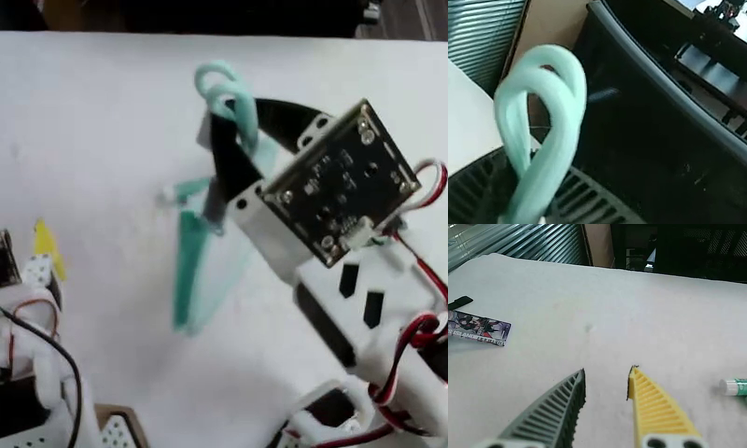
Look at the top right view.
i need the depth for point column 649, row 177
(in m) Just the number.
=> 0.73
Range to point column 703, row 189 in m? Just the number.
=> 0.66
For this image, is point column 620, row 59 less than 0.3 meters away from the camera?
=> no
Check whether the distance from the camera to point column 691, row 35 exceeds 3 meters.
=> no
